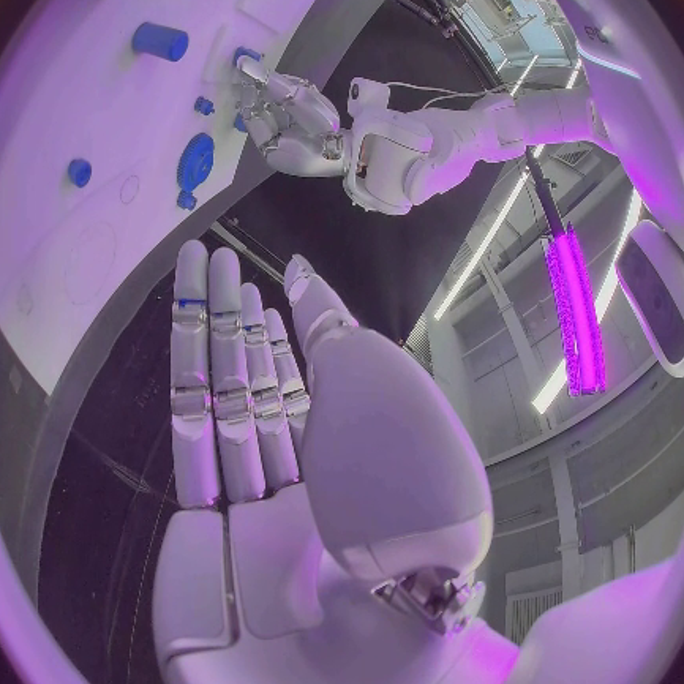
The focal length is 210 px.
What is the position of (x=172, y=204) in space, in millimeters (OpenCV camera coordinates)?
(-213, -142, 198)

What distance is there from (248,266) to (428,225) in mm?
1001

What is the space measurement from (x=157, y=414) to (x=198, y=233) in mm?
572

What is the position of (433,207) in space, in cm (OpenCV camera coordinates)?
(53.3, -63.0, 108.9)

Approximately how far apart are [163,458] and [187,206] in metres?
0.69

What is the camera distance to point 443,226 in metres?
1.16

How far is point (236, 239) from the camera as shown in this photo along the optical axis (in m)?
0.82

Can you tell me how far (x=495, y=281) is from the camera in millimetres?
2134

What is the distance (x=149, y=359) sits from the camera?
58.1 centimetres

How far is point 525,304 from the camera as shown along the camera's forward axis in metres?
2.11

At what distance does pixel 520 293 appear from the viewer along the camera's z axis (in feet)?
7.17

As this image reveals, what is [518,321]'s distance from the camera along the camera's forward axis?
1.85 meters

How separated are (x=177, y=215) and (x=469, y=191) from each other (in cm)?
149.8

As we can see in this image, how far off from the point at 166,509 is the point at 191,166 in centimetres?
78.9

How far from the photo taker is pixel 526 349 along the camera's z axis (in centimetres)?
171.1

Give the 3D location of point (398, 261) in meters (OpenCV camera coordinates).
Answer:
(0.333, -0.380, 1.193)

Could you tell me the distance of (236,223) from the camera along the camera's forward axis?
80.3 cm

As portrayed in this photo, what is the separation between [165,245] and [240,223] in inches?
27.89
